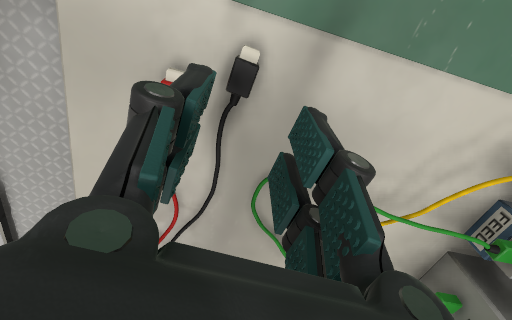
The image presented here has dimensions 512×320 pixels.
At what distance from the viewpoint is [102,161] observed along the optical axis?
0.22 metres

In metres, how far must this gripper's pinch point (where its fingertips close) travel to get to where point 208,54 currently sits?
0.09

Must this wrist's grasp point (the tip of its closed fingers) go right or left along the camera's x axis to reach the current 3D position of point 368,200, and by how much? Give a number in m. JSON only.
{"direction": "right", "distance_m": 0.039}

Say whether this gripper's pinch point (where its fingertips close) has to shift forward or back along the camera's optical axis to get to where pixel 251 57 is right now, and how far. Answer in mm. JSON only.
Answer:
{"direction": "forward", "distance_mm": 42}

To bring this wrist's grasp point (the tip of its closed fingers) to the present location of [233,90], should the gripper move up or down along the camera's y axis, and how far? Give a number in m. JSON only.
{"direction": "up", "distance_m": 0.041}

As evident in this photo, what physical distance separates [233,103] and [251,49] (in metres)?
0.04

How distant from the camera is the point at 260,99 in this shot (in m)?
0.20

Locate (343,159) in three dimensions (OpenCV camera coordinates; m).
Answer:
(0.031, 0.000, 0.093)

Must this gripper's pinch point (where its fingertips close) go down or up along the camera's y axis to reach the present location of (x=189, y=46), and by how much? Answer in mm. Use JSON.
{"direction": "up", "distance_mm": 69}

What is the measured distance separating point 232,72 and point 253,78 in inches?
0.57

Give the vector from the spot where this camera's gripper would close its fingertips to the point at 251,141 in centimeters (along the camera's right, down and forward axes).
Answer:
(0.2, -0.8, 8.5)

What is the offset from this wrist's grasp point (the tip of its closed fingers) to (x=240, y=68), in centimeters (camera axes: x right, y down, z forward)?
(-0.4, -5.3, 4.2)

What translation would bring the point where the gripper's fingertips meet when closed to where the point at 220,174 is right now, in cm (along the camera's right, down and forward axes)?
(-2.6, 2.0, 10.2)

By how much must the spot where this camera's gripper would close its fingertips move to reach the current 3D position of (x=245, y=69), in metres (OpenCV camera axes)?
(-0.001, -0.053, 0.043)

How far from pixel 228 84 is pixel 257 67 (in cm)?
2.3

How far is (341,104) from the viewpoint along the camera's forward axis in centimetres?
19.9

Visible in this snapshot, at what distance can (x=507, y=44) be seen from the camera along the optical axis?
0.18 metres

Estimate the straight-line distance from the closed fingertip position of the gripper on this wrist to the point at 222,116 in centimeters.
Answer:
7.3

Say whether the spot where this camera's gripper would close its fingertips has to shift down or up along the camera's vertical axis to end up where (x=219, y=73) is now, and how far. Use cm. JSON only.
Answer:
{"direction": "up", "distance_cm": 5.4}

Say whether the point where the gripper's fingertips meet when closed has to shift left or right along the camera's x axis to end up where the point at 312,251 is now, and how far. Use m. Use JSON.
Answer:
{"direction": "right", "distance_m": 0.026}
